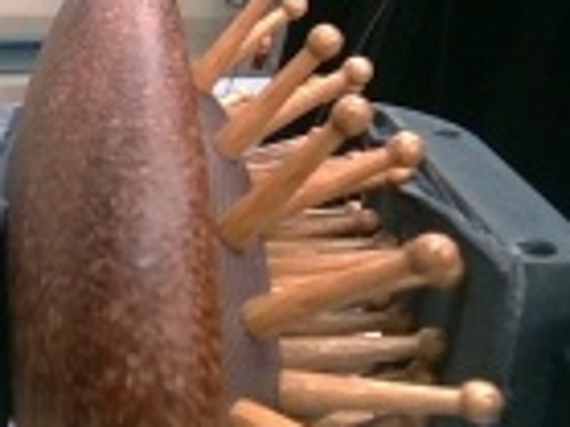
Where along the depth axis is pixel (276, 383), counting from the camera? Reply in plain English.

The distance between the lens and pixel (276, 383) is 3.7 inches.

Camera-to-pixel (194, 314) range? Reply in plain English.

The z-distance from the camera to pixel (194, 314) is 2.9 inches.

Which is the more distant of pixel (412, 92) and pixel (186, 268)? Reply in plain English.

Given pixel (412, 92) and pixel (186, 268), the farther one from the lens is pixel (412, 92).

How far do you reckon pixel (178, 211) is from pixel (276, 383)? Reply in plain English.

Straight-line distance, pixel (178, 211) to pixel (276, 383): 1.0 inches.

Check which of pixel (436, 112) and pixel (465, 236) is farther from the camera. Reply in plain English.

As for pixel (436, 112) and pixel (465, 236), the farther away is pixel (436, 112).

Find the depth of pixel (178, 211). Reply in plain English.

Seen from the camera, pixel (178, 211) lies at a depth of 3.0 inches.

